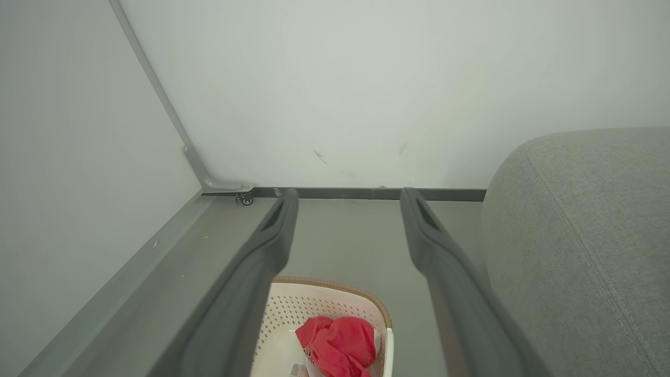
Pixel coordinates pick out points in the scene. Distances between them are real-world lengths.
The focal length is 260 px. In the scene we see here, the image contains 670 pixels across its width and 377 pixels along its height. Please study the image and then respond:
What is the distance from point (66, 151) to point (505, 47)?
42.40 inches

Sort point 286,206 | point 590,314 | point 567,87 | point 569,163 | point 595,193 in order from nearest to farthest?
1. point 286,206
2. point 590,314
3. point 595,193
4. point 569,163
5. point 567,87

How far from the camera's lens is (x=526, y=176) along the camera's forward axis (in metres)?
0.395

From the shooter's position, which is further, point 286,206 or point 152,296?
point 152,296

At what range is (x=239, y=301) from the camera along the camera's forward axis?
0.231ft

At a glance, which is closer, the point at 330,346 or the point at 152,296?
the point at 330,346

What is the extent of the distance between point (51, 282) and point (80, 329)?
0.541 ft

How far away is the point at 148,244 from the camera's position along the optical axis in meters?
0.833

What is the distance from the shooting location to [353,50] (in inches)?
25.74

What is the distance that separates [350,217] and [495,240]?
0.495 m

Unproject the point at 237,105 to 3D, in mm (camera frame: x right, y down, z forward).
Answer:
(-322, -338, 841)

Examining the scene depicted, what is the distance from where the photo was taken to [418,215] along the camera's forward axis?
0.097 metres

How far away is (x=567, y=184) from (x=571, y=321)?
17.9 centimetres

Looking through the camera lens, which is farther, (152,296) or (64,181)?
(152,296)

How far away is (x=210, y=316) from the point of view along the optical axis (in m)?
0.065

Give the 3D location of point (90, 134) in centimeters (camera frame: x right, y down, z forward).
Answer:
(-66.1, -20.1, 67.2)

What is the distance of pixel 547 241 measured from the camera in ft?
1.044

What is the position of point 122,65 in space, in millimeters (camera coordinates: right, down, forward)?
(-643, -433, 749)

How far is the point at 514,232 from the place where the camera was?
39.3 cm

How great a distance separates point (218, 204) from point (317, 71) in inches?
26.60

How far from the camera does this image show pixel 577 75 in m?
0.561

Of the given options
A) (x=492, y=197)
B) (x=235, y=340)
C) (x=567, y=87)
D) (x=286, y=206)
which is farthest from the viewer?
(x=567, y=87)

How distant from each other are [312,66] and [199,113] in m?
0.460
